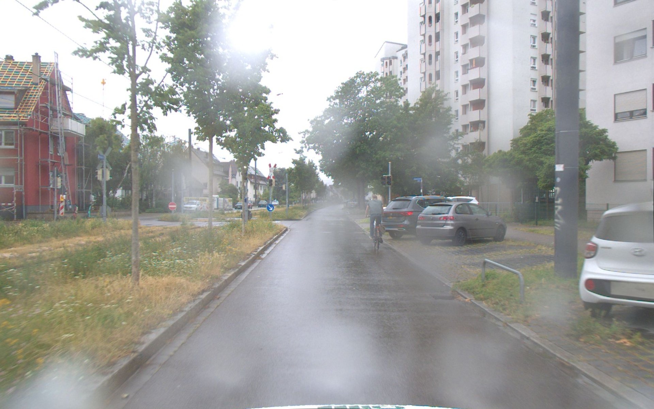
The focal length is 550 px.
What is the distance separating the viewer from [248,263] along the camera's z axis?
1255 cm

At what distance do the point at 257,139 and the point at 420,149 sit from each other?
3806 centimetres

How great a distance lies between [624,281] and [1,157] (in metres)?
42.8

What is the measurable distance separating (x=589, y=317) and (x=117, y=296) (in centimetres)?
592

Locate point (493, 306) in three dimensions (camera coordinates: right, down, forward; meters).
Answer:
(2.41, 1.51, 8.22)

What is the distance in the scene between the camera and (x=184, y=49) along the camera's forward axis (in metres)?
8.11

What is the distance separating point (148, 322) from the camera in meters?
6.03

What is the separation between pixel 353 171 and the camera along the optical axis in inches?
2468

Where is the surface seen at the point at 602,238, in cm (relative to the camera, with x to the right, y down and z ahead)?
(348, 45, 710)

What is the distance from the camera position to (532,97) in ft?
231

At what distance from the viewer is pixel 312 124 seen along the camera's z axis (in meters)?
64.7

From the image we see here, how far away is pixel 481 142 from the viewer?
2905 inches

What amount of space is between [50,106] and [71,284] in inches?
1582

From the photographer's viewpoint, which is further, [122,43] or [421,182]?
[421,182]

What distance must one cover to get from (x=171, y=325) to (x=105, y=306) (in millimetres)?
728

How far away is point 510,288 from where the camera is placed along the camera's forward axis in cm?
906

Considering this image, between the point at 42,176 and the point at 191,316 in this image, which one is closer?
the point at 191,316

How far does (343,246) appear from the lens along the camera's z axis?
1802 centimetres

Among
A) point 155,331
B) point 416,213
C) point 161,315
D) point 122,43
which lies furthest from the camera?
point 416,213

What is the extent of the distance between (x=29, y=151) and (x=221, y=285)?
38.1 m

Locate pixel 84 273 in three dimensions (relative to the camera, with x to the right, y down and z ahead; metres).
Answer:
(-3.87, 1.08, 8.58)

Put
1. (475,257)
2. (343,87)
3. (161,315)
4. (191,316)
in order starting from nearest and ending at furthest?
(161,315), (191,316), (475,257), (343,87)

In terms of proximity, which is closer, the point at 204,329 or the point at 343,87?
the point at 204,329
